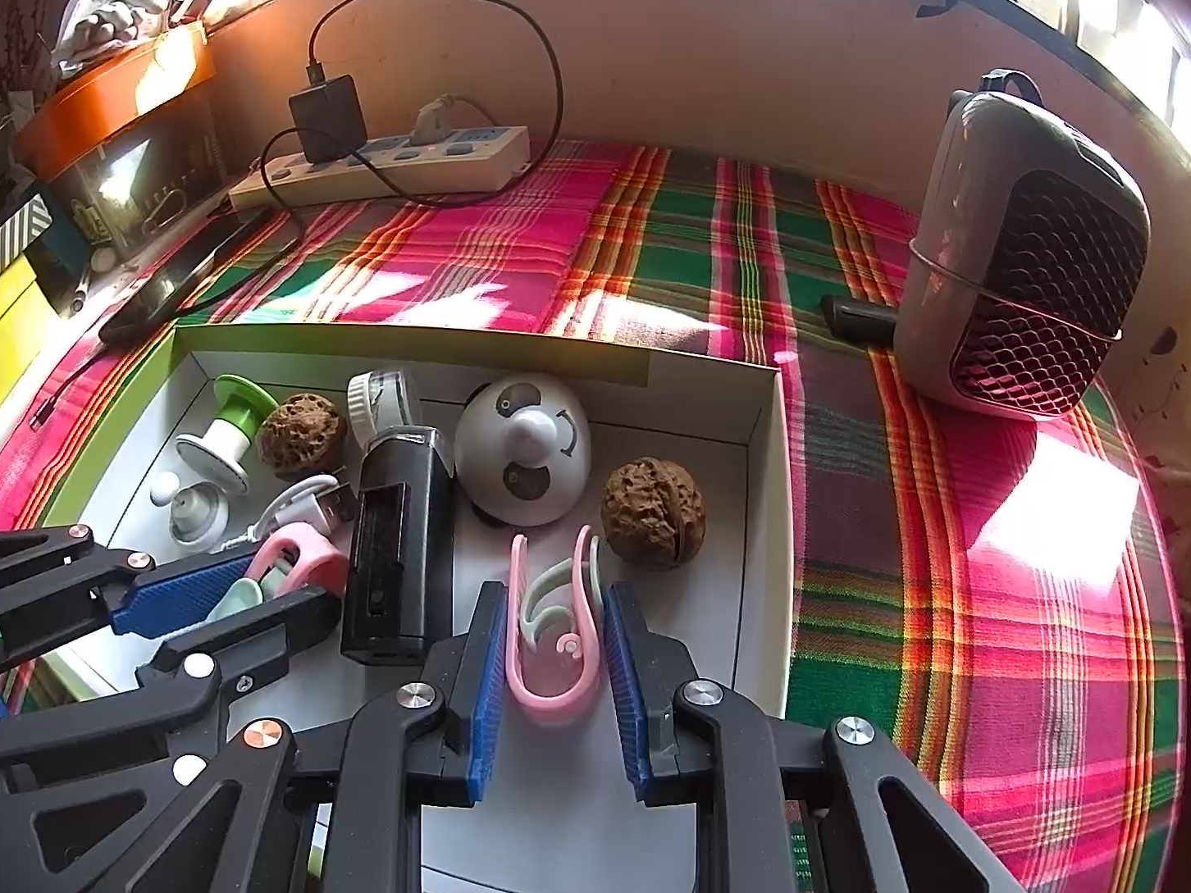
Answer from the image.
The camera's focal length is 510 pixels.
The walnut at (653,508) has a depth from the camera of 12.1 cm.
The width across the walnut at (653,508) works out to 2.7 cm.
The nearer to the camera, of the pink clip at (316,563) and the box at (557,852), is the box.
From where the picture was taken, the round white gadget at (521,437) is about 13.8 cm away.
